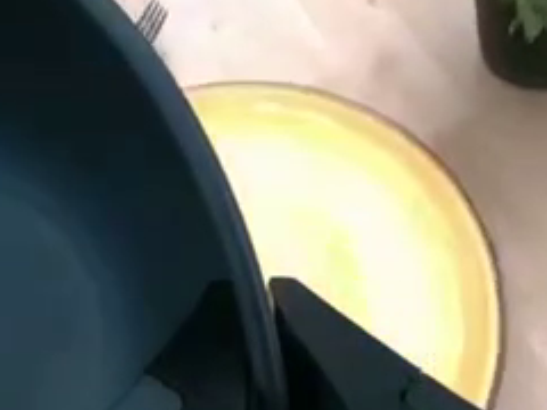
<question>Would you say the bowl at pixel column 181, row 397 or the spot at column 99, row 406 is farther from the camera?</question>
<answer>The spot at column 99, row 406.</answer>
<question>depth from camera for the spot at column 329, row 212</question>
<answer>14.7 inches.</answer>
<question>How far back from the lens is the spot at column 174, row 392?</question>
<answer>2.7 inches.</answer>
<question>From the camera's point of view, which is nearer: the spot at column 172, row 12 or the spot at column 456, row 160?</question>
<answer>The spot at column 456, row 160.</answer>
<question>Given the spot at column 162, row 178 and the spot at column 468, row 194, return the one farther from the camera.</question>
<answer>The spot at column 468, row 194.</answer>
<question>How far does the spot at column 468, row 194 sit from the bowl at pixel column 181, row 397?</question>
<answer>12.6 inches.</answer>
